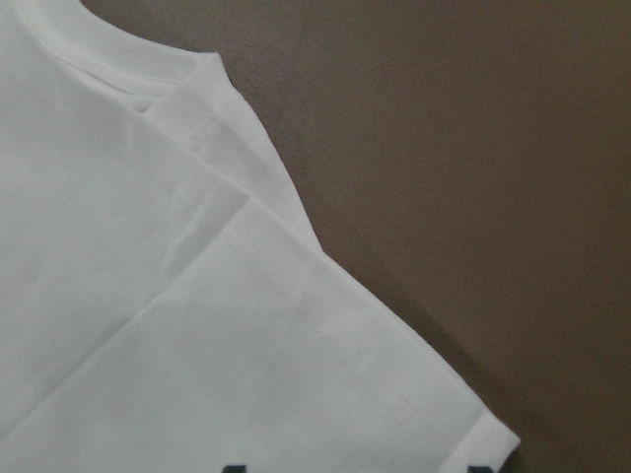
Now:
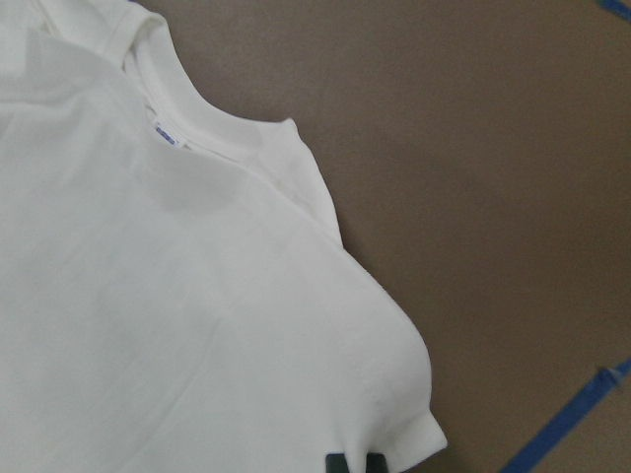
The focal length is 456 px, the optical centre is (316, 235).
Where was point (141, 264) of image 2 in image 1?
[7, 287]
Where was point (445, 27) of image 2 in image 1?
out of view
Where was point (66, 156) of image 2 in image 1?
out of view
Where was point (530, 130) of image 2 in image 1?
[597, 112]
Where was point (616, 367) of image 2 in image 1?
out of view
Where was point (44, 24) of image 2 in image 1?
out of view
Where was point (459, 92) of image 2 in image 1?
[493, 55]
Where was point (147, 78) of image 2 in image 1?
[49, 21]
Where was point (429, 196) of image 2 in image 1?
[450, 201]
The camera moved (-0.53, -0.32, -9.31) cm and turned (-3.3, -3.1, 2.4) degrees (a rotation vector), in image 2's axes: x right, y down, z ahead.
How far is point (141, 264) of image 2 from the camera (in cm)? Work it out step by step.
Match in image 1: (7, 287)
Lens distortion: small
Corrected for the turn = (7, 287) rotated by (3.3, 3.1, -2.4) degrees = (45, 271)
Parallax in x = 45 − 141 = -96 px
Pixels from centre = 45 − 316 = -271 px
Depth = (focal length × move right − pixels from centre × move ahead) / parallax = (456 × (-0.53) − (-271) × (-9.31)) / (-96) = (-241.68 − 2523.01) / (-96) = -2764.69 / (-96) = 28.8 cm
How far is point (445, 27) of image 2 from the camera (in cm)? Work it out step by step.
Match in image 1: out of view, so can't triangulate
Estimated depth ≈ 28.7 cm
